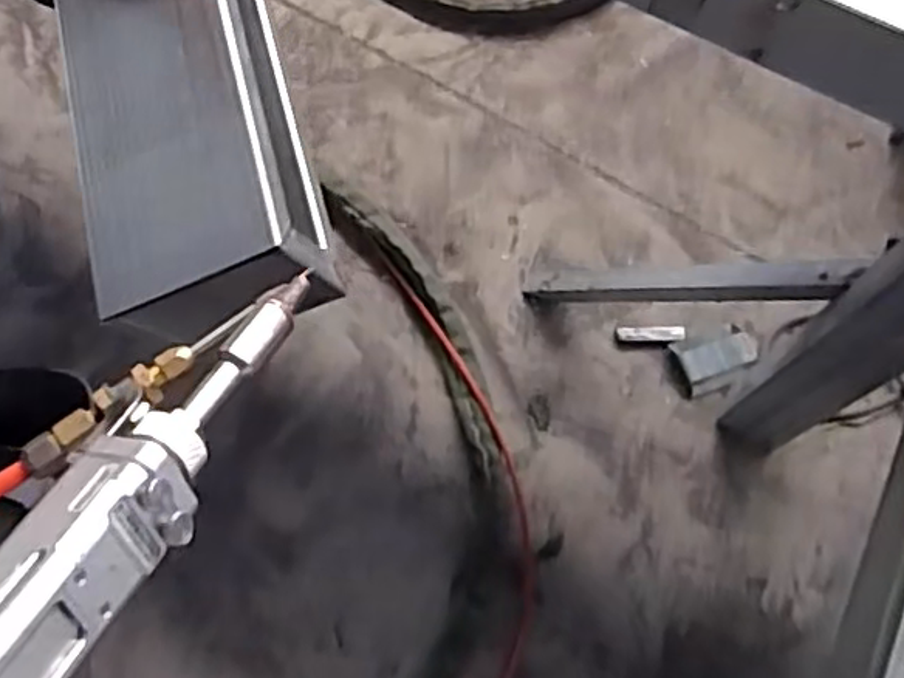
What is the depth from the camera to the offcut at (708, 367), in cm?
121.0
